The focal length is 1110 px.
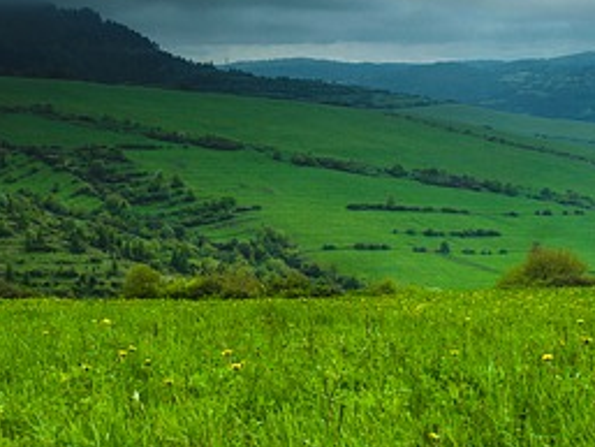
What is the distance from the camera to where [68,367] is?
880cm

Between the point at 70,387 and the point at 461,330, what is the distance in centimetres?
539

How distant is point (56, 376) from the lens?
26.5 feet

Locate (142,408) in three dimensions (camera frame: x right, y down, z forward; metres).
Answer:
(-1.02, 1.16, 6.96)

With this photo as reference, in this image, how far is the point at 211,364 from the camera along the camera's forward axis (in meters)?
9.07

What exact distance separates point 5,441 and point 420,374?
3755mm

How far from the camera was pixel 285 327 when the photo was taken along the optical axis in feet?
41.5

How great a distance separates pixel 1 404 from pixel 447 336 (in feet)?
18.0

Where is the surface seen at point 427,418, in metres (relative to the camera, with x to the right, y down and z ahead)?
(0.65, 1.12, 6.94)

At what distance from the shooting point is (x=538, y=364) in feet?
29.6

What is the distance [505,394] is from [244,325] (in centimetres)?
591

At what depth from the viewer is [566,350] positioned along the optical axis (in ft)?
33.3

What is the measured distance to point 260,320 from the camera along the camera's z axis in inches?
543

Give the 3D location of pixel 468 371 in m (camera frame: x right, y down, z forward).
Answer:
(1.09, 1.05, 8.64)

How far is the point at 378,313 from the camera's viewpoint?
1487 centimetres

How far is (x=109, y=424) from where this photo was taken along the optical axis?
6314 mm

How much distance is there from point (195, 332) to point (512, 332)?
3.13 meters
